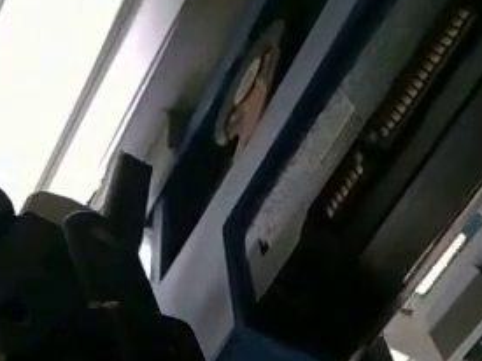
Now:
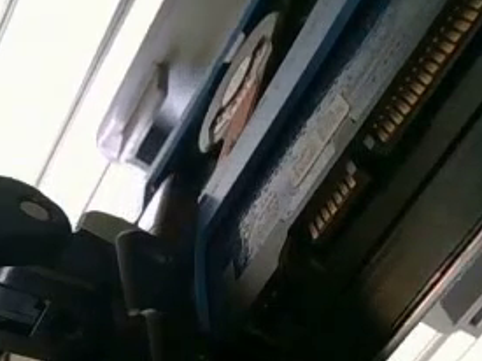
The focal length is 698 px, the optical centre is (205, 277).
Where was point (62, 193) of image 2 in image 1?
hidden
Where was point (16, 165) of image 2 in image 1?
out of view
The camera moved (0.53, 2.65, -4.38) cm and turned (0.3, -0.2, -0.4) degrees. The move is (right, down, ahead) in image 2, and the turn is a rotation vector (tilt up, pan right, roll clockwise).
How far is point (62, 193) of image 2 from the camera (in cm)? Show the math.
Match in image 1: hidden, so can't triangulate
Depth by eye ≈ 31.9 cm
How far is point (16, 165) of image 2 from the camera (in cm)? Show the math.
Match in image 1: out of view, so can't triangulate
Depth by eye ≈ 31.2 cm
